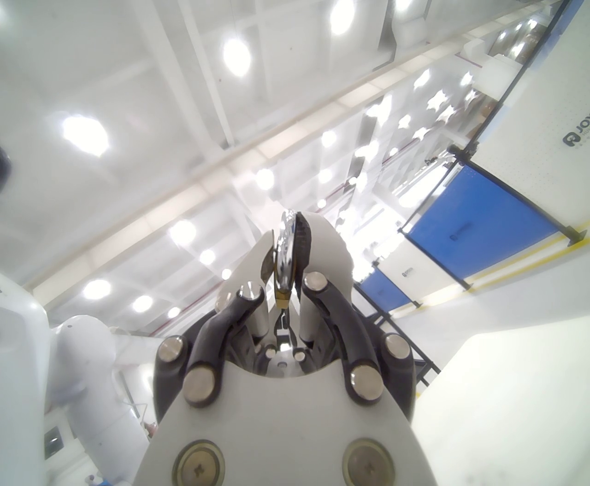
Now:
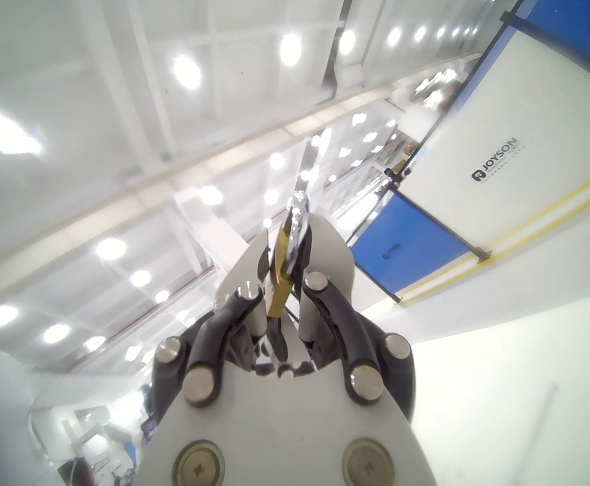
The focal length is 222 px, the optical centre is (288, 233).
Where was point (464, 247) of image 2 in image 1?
[552, 226]
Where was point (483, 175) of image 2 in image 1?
[577, 138]
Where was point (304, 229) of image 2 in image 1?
moved
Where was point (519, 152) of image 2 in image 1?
out of view
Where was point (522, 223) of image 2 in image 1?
out of view
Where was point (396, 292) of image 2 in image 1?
[466, 278]
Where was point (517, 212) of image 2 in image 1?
out of view
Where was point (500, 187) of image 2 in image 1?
out of view
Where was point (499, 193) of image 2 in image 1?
out of view
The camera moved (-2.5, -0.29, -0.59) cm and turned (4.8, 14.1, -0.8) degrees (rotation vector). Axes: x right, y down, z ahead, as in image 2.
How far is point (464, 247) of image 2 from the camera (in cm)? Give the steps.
Match in image 1: (552, 226)
Lens distortion: too large to triangulate
Depth ≈ 200.8 cm
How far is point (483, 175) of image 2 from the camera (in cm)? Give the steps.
Match in image 1: (577, 138)
Lens distortion: too large to triangulate
Depth ≈ 165.9 cm
